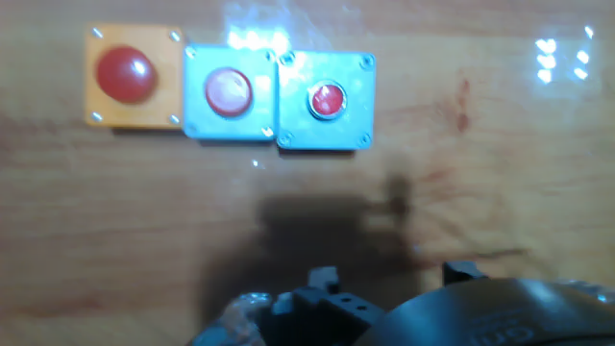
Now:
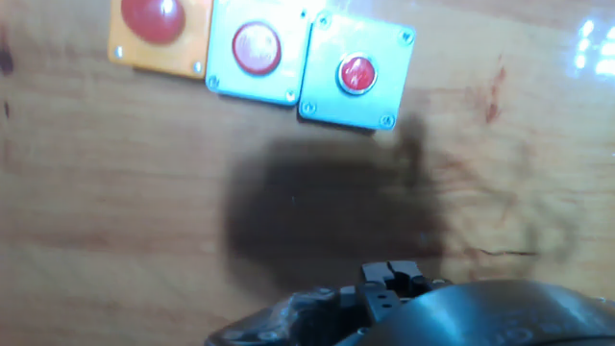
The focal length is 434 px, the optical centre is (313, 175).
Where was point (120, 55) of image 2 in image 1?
[99, 118]
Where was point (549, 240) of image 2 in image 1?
[538, 235]
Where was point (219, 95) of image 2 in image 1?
[199, 141]
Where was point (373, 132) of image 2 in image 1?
[352, 152]
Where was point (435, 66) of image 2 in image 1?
[401, 86]
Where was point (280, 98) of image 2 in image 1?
[257, 135]
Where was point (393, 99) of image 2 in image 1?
[365, 119]
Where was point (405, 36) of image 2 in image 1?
[367, 61]
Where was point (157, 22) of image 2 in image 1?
[130, 83]
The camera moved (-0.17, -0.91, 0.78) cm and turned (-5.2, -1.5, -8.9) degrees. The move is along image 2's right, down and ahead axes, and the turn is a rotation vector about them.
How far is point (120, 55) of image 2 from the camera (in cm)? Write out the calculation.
Same point in image 1: (99, 118)
Lens distortion: small
With the camera's turn undone = (99, 118) rotated by (5.2, 1.5, 8.9) degrees = (123, 46)
Disparity in y = 46 − 55 = -9 px, too small to triangulate
Estimated depth ≈ 32.4 cm
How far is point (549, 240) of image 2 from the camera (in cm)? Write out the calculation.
Same point in image 1: (538, 235)
Lens distortion: small
With the camera's turn undone = (538, 235) rotated by (5.2, 1.5, 8.9) degrees = (541, 231)
Disparity in y = 231 − 240 = -9 px, too small to triangulate
Estimated depth ≈ 44.9 cm
